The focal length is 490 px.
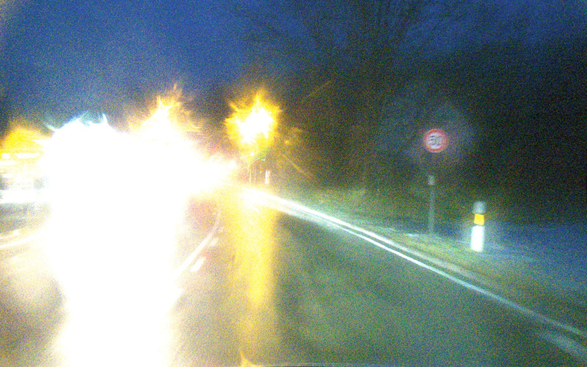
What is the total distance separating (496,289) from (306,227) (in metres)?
8.64

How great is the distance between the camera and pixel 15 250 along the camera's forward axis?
1050 centimetres

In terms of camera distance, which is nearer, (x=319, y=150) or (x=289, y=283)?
(x=289, y=283)

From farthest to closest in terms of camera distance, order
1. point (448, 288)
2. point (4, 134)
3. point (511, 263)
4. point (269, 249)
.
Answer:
point (4, 134)
point (269, 249)
point (511, 263)
point (448, 288)

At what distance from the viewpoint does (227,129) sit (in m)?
70.7

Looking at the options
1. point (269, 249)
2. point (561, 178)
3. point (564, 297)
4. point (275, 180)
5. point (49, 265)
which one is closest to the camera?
point (564, 297)

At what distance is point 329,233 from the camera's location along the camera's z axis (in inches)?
551

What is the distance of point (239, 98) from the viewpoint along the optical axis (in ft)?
85.3

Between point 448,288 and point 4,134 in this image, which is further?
point 4,134

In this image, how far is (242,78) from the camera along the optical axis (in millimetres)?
27519

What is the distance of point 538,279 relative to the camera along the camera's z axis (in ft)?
22.4

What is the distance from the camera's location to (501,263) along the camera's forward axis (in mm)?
8044

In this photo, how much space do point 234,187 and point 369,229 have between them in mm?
57932

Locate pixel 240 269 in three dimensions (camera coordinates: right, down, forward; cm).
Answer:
(-98, 144, 836)

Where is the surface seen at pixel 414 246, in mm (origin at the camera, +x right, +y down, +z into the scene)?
(2531, 1376, 10753)

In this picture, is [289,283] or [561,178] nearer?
[289,283]

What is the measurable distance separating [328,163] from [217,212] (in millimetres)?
9506

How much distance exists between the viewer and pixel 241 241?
39.9 ft

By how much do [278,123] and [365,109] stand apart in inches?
734

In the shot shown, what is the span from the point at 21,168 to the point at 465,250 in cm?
2369

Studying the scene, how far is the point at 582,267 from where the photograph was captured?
25.1ft

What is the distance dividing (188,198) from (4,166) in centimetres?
1426

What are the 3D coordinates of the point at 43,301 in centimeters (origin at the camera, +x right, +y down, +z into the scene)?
(-325, 146, 629)
